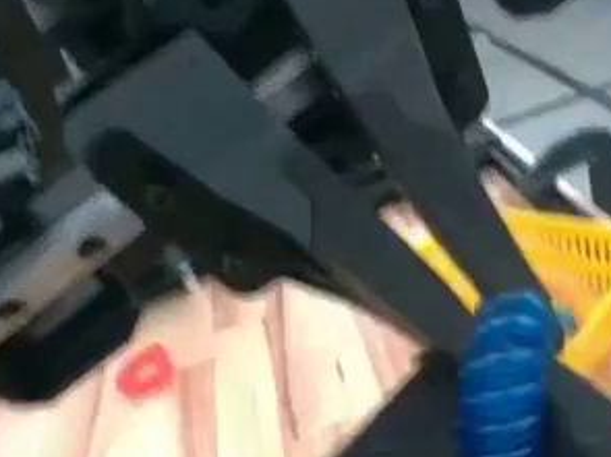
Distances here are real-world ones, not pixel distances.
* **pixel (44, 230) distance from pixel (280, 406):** 35 centimetres
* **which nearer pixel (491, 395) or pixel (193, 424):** Pixel (491, 395)
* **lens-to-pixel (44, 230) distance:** 14 centimetres
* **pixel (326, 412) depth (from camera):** 44 centimetres
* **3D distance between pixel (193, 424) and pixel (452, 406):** 43 centimetres
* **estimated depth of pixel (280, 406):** 47 centimetres
